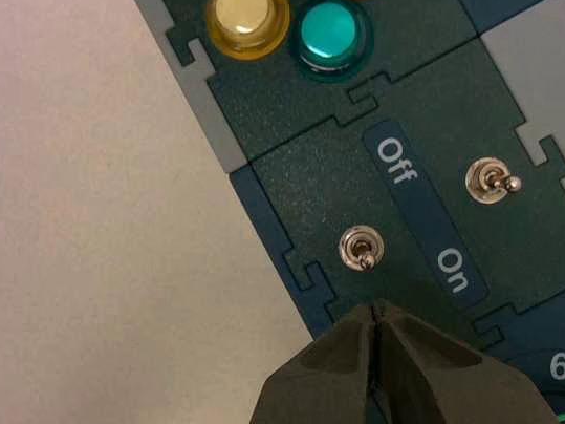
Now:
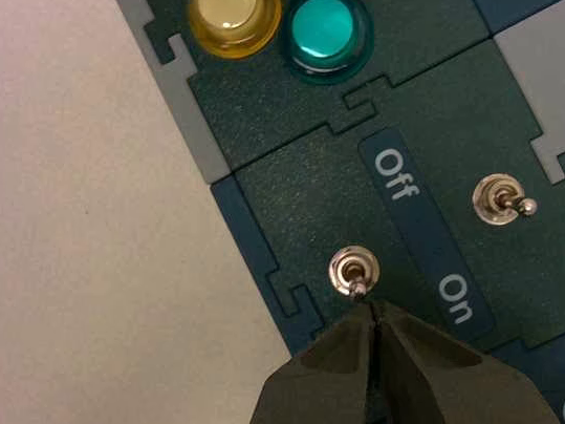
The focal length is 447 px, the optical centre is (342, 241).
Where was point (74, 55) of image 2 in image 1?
[102, 59]
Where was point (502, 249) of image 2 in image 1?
[493, 224]
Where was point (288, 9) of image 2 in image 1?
[297, 15]
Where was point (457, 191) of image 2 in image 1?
[451, 174]
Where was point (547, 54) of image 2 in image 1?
[528, 50]
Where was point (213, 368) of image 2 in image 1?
[235, 340]
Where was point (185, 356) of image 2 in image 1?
[209, 329]
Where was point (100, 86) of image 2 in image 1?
[126, 87]
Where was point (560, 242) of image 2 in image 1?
[544, 217]
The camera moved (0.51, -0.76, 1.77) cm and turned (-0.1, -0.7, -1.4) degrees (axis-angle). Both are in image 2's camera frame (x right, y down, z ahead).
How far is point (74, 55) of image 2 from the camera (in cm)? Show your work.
Same point in image 1: (102, 59)
Lens distortion: small
Corrected for the turn = (102, 59) rotated by (0.1, 0.7, 1.4) degrees = (113, 54)
Disparity in x = 113 − 74 = 39 px
Pixels from centre = 113 − 342 = -229 px
Depth = (focal length × move right − pixels from centre × move ahead) / disparity = (447 × 0.51 − (-229) × 1.77) / 39 = (227.97 − (-405.33)) / 39 = 633.3 / 39 = 16.2 cm
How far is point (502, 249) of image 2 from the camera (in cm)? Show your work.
Same point in image 1: (493, 224)
Lens distortion: small
Corrected for the turn = (493, 224) rotated by (0.1, 0.7, 1.4) degrees = (500, 227)
Disparity in y = 227 − 249 = -22 px
Pixels from centre = 227 − 241 = -14 px
Depth = (focal length × move down − pixels from centre × move ahead) / disparity = (447 × (-0.76) − (-14) × 1.77) / (-22) = (-339.72 − (-24.78)) / (-22) = -314.94 / (-22) = 14.3 cm
